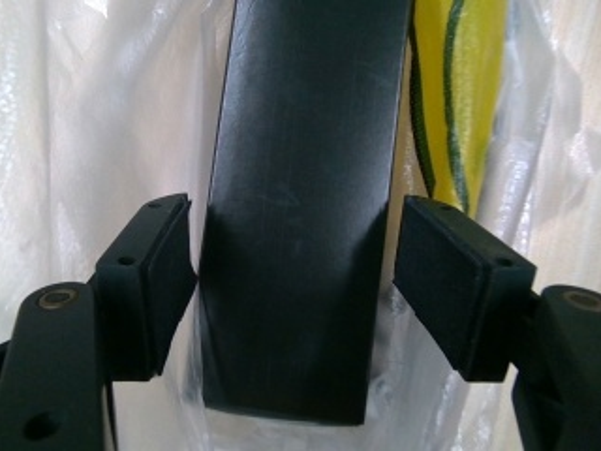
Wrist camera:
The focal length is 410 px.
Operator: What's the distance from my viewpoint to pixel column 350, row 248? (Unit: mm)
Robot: Roughly 98 mm.
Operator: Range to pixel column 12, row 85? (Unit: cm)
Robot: Looks like 16.2 cm.
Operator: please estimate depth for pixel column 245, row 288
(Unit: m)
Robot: Roughly 0.096 m.
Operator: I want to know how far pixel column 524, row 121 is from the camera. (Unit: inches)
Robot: About 6.6 in from the camera.
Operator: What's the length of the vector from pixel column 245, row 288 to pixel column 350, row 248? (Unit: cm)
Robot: Approximately 2.7 cm.
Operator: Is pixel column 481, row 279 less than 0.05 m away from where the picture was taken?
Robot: no
